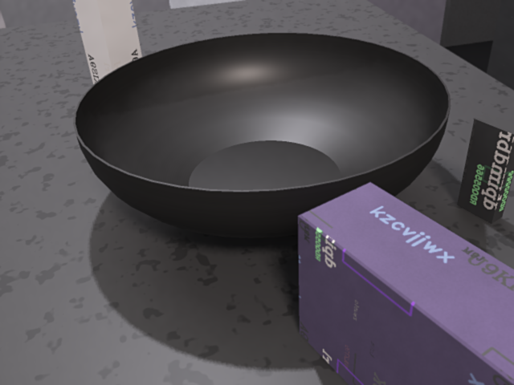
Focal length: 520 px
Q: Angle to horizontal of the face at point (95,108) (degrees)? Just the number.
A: 79
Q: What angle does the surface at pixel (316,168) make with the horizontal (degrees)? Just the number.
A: 0
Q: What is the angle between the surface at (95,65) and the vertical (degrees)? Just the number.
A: 0
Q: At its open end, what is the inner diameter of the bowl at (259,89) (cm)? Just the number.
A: 23
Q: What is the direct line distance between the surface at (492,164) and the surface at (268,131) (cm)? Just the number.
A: 18
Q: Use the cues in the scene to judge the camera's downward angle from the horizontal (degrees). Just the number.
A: 34
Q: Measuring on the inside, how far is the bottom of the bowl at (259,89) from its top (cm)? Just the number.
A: 7
